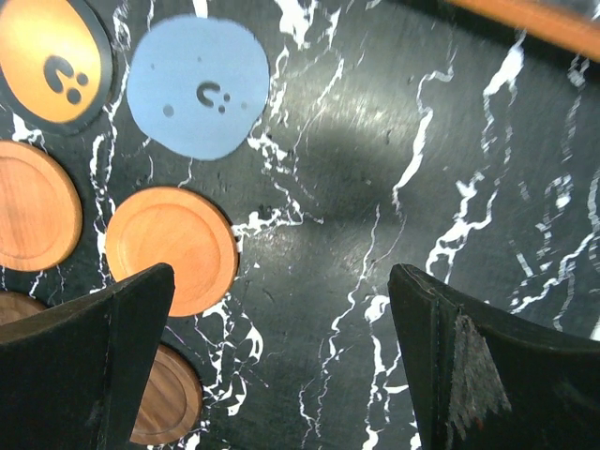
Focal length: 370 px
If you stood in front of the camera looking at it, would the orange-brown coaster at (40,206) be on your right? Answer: Yes
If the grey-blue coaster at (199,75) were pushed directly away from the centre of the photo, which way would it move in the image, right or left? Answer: Left
